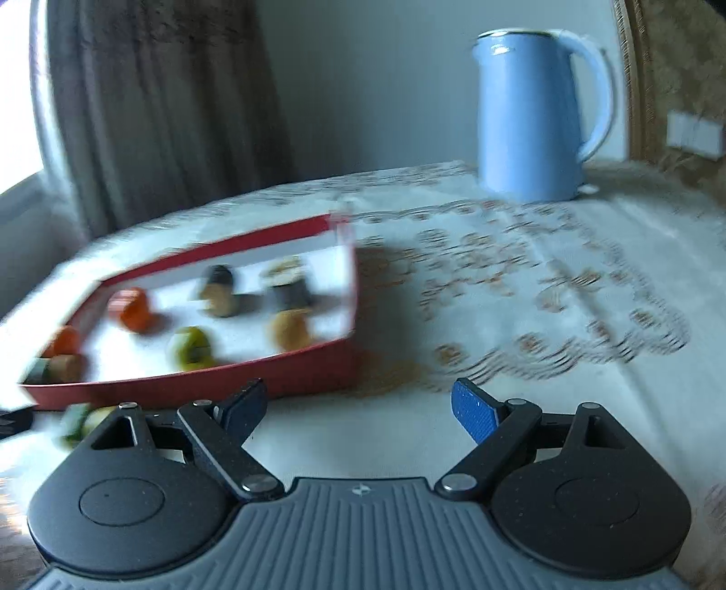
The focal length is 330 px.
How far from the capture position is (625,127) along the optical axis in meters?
0.558

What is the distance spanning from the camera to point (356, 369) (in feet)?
0.591

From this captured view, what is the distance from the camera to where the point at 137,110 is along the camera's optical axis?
69.5 centimetres

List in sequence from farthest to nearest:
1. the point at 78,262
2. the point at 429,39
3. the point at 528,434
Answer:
the point at 429,39 → the point at 78,262 → the point at 528,434

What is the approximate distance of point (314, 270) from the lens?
29.9 centimetres

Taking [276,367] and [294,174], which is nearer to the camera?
[276,367]

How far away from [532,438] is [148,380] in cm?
19.0

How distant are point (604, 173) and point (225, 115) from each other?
1.176 meters

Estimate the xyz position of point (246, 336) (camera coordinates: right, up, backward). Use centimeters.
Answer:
(-8.3, -2.5, -23.9)

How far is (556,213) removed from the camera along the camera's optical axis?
338 millimetres

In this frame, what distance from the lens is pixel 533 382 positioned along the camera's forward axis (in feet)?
0.534

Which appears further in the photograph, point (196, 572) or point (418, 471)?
point (418, 471)

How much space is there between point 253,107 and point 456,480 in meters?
1.375

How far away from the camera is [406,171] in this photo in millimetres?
568

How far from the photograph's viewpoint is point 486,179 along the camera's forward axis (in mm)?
426

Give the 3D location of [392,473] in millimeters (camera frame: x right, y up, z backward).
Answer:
(15, -77, -139)

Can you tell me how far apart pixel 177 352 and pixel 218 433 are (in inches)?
5.72

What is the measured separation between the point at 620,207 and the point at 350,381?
0.405 m

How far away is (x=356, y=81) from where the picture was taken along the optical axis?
3.239 ft

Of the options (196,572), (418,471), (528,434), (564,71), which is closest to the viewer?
(196,572)

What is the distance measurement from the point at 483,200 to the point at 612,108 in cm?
21.3

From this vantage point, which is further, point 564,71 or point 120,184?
point 120,184

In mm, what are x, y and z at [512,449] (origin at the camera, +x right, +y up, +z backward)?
(35, -33, -67)
